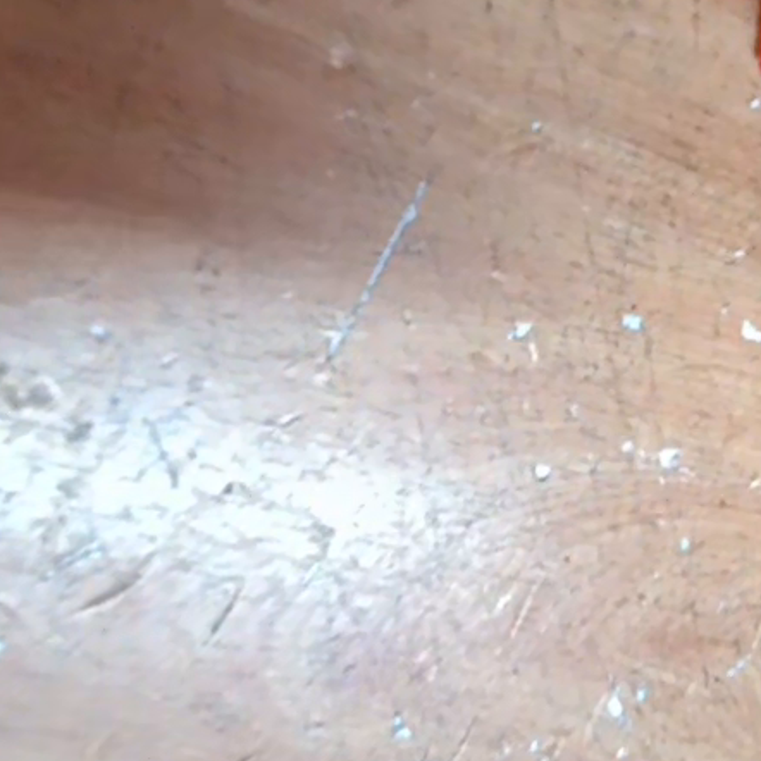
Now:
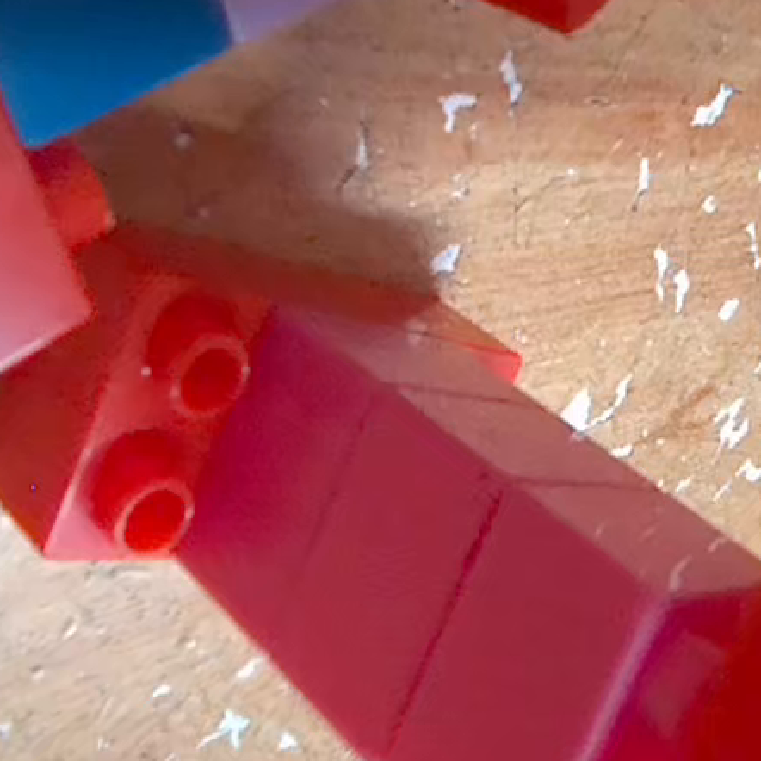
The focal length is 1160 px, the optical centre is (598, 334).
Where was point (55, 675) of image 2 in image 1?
[730, 518]
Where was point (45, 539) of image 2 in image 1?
out of view
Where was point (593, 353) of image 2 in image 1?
out of view
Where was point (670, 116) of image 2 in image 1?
out of view
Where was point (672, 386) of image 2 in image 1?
out of view
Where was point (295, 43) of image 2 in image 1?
out of view
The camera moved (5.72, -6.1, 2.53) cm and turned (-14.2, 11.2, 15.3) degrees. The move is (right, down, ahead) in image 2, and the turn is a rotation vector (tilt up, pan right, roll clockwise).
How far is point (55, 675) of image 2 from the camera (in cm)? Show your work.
Match in image 1: (730, 518)
Lens distortion: small, but non-square pixels can throw off triangulation
Depth by eye ≈ 15.2 cm
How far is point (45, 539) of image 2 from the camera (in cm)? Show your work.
Match in image 1: out of view, so can't triangulate
Depth by eye ≈ 12.2 cm
